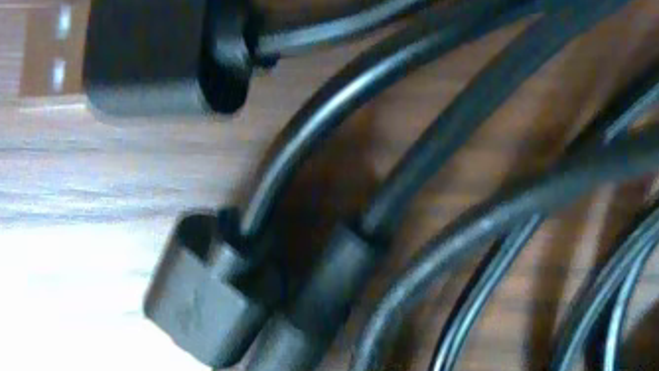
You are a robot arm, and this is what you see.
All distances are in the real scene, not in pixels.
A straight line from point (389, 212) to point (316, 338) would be 20 mm long.
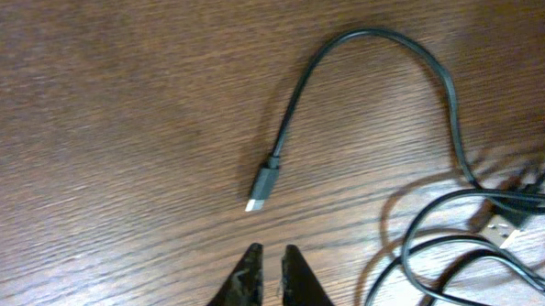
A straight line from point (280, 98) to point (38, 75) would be 94 mm long.
